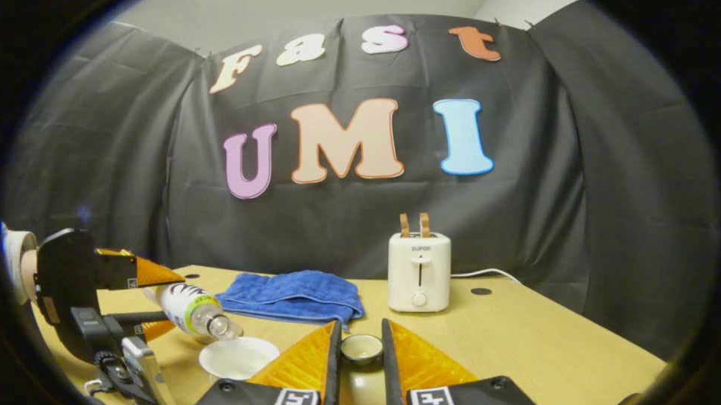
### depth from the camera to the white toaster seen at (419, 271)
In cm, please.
42.6 cm

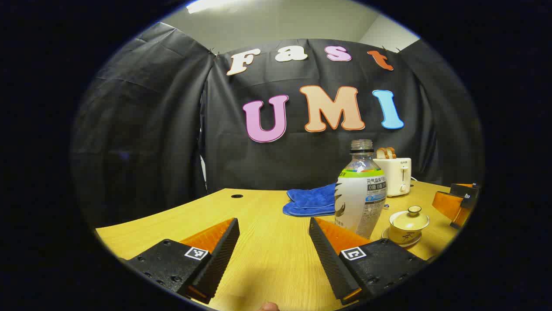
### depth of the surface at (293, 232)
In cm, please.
28.8 cm

